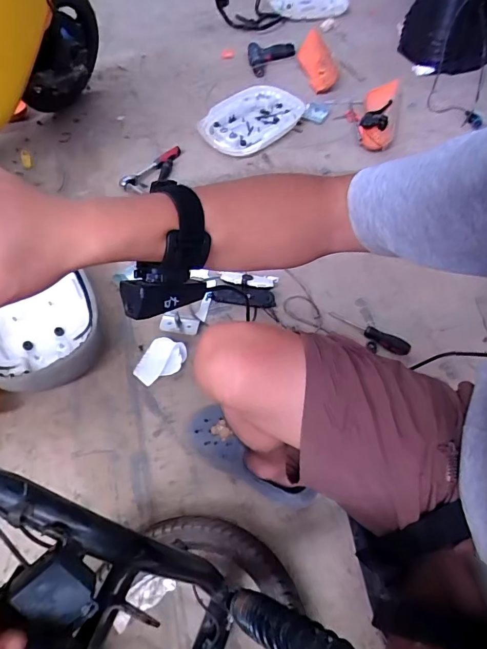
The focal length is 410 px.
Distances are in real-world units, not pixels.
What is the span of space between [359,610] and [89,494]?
0.517 meters

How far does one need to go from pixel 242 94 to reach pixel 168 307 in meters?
1.547

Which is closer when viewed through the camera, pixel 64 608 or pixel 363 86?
pixel 64 608

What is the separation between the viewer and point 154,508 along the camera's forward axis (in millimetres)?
763

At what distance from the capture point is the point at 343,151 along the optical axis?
4.602 feet

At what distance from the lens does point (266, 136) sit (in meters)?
1.441

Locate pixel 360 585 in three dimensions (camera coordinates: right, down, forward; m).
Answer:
(0.197, 0.439, 0.691)

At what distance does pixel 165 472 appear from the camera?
2.622 ft

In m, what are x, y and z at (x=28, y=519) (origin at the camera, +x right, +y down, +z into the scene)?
(-0.180, 0.163, 0.343)

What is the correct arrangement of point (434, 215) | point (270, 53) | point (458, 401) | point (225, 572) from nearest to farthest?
point (434, 215) < point (458, 401) < point (225, 572) < point (270, 53)

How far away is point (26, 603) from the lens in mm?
321

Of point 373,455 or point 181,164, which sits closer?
point 373,455

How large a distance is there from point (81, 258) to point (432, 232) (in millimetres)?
252

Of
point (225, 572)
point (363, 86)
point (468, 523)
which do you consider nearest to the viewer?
point (468, 523)

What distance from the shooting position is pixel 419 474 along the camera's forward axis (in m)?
0.429

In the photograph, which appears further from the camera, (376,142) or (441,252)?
(376,142)

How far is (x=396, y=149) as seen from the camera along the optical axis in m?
1.377

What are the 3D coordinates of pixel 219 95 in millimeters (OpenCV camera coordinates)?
(-101, -969, 1732)

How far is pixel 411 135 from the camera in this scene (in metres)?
1.413

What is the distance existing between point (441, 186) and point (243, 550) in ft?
2.017

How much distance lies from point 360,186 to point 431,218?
0.066 m

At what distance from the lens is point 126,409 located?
869 millimetres

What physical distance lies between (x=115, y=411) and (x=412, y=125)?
1.374 metres
